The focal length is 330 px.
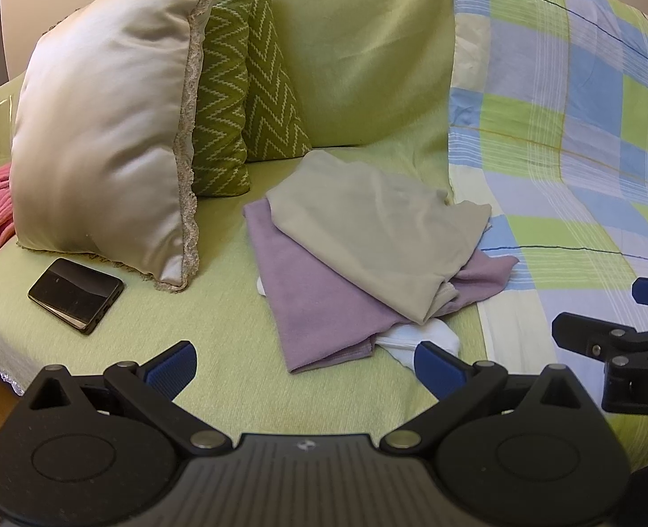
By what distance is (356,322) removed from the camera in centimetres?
27.0

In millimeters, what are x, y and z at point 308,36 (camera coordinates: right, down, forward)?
(-27, -482, 584)

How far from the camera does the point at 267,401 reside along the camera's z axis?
0.233 meters

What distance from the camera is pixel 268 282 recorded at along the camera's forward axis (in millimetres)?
305

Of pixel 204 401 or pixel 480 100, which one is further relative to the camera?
pixel 480 100

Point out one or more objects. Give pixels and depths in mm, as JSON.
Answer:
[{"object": "mauve cloth", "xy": [317, 300], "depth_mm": 291}, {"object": "beige cloth", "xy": [375, 229], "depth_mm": 349}]

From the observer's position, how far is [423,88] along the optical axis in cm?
60.3

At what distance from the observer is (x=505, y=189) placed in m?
0.478

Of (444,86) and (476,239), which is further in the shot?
(444,86)

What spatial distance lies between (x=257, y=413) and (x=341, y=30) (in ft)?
2.249

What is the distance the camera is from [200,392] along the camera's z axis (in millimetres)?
240

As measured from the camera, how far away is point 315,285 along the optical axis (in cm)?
30.2

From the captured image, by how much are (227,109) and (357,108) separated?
0.291 metres

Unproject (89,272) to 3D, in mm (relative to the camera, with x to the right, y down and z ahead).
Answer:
(-309, 13, 359)

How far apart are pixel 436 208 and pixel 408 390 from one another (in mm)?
242

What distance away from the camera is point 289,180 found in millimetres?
384

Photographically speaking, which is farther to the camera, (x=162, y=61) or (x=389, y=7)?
(x=389, y=7)

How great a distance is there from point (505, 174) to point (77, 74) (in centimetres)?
71.2
